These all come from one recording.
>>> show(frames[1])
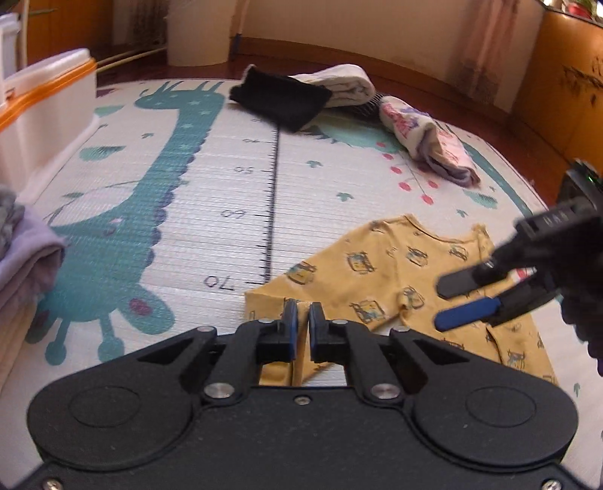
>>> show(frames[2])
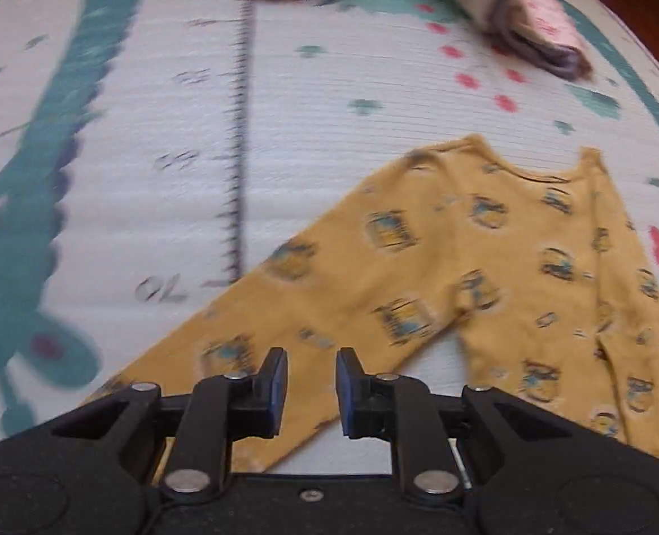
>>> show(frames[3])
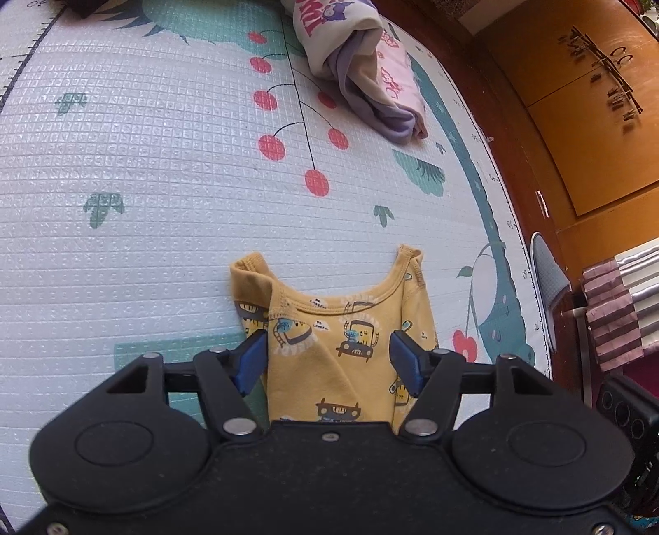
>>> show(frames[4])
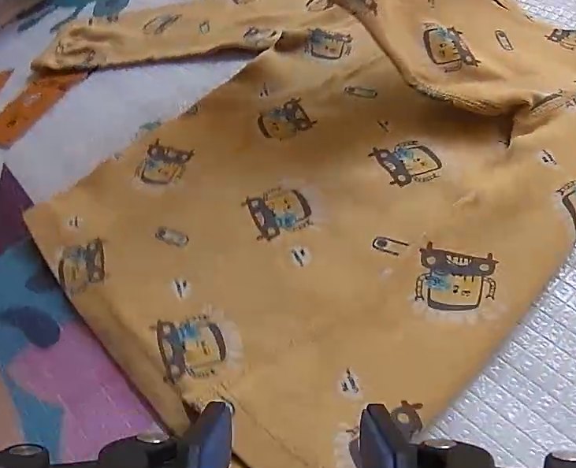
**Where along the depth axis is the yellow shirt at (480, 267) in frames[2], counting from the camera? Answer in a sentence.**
The depth is 27.8 cm.

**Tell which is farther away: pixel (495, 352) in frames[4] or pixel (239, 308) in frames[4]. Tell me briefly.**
pixel (239, 308) in frames[4]

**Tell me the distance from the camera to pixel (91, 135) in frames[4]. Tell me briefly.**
About 36.3 cm.

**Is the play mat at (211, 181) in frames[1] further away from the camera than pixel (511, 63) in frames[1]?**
No

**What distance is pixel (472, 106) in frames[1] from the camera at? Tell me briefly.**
Close to 133.1 cm.

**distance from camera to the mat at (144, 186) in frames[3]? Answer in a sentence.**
I'd estimate 15.3 cm.

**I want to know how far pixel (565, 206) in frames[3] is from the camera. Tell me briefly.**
Maybe 94.3 cm.

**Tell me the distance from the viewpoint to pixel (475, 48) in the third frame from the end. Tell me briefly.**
Close to 42.5 cm.

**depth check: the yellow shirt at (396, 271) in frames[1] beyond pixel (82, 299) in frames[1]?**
Yes

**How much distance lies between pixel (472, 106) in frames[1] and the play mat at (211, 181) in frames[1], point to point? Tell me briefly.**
167.6 cm

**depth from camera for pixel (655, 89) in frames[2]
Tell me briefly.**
Somewhere near 51.0 cm.

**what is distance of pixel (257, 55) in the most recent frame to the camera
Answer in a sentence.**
The camera is 38.2 cm from pixel (257, 55) in the most recent frame.

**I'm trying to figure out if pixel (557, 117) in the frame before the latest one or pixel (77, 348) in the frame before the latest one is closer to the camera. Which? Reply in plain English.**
Should be pixel (77, 348) in the frame before the latest one.

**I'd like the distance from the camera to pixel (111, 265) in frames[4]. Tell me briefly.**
About 27.0 cm.

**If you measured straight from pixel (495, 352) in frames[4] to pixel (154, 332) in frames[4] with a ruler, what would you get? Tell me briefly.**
About 13.6 cm, straight-line.

